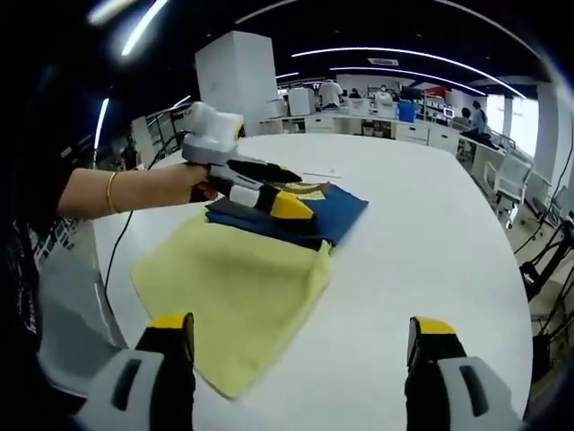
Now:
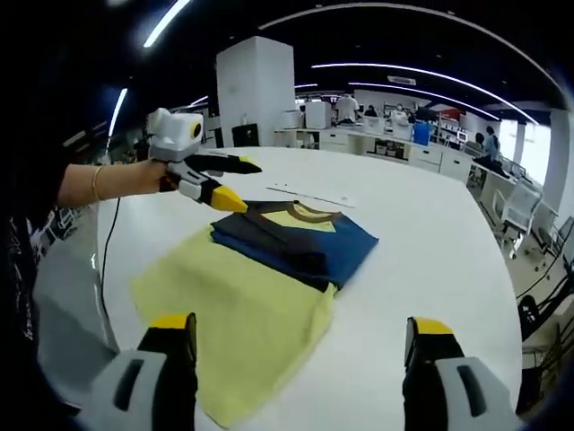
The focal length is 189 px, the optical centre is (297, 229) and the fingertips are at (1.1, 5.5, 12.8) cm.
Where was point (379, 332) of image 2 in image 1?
[378, 285]
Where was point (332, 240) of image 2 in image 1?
[322, 206]
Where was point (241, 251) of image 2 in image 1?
[237, 226]
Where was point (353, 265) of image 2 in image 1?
[345, 225]
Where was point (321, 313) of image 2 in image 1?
[319, 274]
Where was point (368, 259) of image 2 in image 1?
[359, 220]
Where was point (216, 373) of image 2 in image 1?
[218, 341]
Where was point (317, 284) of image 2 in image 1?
[311, 243]
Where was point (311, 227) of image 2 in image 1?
[302, 197]
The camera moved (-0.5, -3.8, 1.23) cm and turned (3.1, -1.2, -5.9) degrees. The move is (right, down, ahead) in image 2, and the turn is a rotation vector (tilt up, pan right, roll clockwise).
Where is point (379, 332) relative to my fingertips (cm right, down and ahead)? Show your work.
Match in image 1: (378, 285)
Lens distortion: too large to triangulate
Depth ≈ 19.6 cm
Right of the camera ≈ 10.4 cm
Down from the camera ≈ 12.9 cm
Offset = (right, down, depth) − fingertips = (10.4, 12.9, 19.6) − (1.1, 5.5, 12.8) = (9.3, 7.4, 6.8) cm
Between the fingers? no
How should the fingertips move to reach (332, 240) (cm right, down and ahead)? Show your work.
Match in image 1: (322, 206)
Lens distortion: small
Corrected for the turn = (322, 206) rotated by (-3.1, 1.2, 5.9) degrees = (328, 219)
Shift in y = 219 − 240 = -21 px
Pixels from centre = 219 − 229 = -10 px
Depth = (focal length × move down − pixels from centre × move ahead) / shift = (189 × (-3.8) − (-10) × 1.23) / (-21) = (-718.2 − (-12.3)) / (-21) = -705.9 / (-21) = 33.6 cm
Right of the camera = (x − centre x) × depth / focal length = (332 − 297) × 33.6 / 189 = 6.2 cm
Down from the camera = (y − centre y) × depth / focal length = (240 − 229) × 33.6 / 189 = 2.0 cm
Offset = (right, down, depth) − fingertips = (6.2, 2.0, 33.6) − (1.1, 5.5, 12.8) = (5.1, -3.5, 20.8) cm
Between the fingers? no
